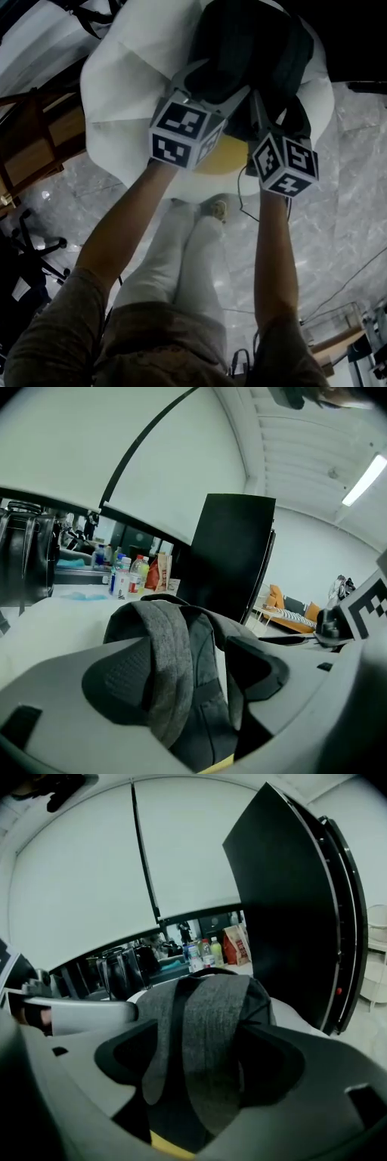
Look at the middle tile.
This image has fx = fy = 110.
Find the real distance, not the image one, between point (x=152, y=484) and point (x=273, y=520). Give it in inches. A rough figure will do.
I get 24 in.
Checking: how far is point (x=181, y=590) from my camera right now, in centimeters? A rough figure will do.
Estimated at 59 cm.
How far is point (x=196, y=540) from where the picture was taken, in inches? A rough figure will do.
It's roughly 22 in from the lens.
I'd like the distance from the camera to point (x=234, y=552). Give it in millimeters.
Looks like 469 mm.
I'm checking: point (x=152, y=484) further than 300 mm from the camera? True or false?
True.
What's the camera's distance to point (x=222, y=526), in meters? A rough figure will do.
Roughly 0.49 m.
